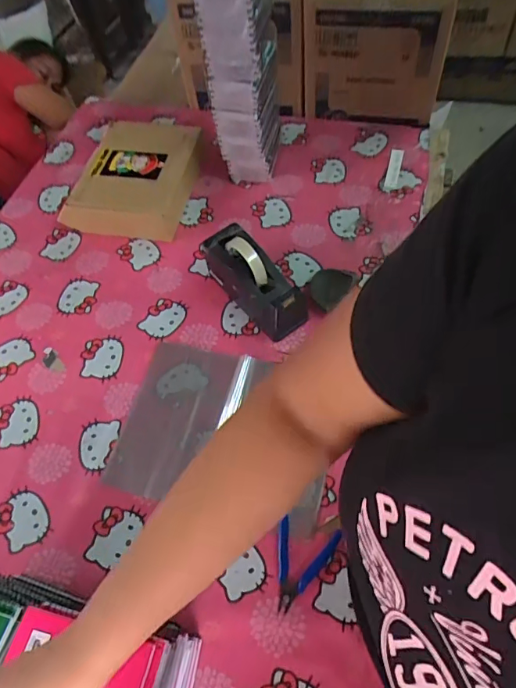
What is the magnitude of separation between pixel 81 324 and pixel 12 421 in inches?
7.67

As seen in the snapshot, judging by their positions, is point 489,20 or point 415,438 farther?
point 489,20

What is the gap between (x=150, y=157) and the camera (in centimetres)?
92.8

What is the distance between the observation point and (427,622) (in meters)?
0.24

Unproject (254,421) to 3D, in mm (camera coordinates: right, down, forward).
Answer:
(-3, 57, 349)

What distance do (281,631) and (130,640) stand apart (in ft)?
1.05

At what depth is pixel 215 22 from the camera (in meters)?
0.66

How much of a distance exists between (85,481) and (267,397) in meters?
0.47

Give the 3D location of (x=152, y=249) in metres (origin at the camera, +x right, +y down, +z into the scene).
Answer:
(-0.204, -0.181, 0.907)

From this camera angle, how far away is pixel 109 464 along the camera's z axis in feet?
2.28

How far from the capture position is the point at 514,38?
2095 millimetres

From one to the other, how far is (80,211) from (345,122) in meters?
0.60

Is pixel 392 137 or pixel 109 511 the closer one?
pixel 109 511

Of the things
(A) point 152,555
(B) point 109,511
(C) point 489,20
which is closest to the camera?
(A) point 152,555

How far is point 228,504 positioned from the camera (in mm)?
355

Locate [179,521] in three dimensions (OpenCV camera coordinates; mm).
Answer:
(-59, 132, 351)

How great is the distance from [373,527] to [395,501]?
2.8 cm

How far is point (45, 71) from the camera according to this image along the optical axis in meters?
1.50

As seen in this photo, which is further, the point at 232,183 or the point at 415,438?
the point at 232,183

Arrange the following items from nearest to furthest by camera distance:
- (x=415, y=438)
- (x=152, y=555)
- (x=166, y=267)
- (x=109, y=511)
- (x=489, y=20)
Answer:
1. (x=415, y=438)
2. (x=152, y=555)
3. (x=109, y=511)
4. (x=166, y=267)
5. (x=489, y=20)

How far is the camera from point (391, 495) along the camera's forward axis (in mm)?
251

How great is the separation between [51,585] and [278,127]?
3.106 feet

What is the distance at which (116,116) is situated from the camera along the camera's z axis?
107.6 centimetres
